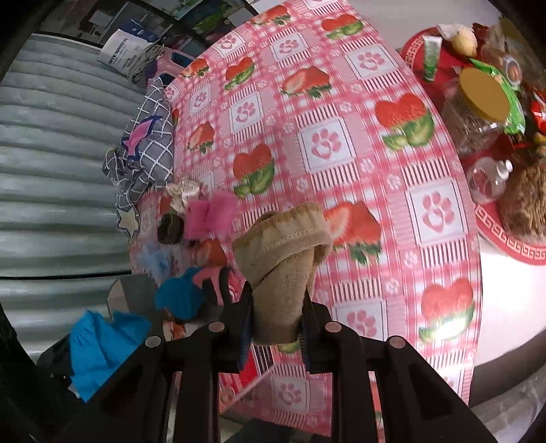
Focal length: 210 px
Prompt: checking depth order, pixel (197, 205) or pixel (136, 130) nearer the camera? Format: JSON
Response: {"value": "pixel (197, 205)"}

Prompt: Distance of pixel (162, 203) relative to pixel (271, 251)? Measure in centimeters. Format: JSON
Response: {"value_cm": 45.0}

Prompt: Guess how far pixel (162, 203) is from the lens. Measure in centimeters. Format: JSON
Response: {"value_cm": 45.2}

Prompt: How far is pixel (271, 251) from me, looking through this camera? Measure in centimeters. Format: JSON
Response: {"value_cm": 10.2}

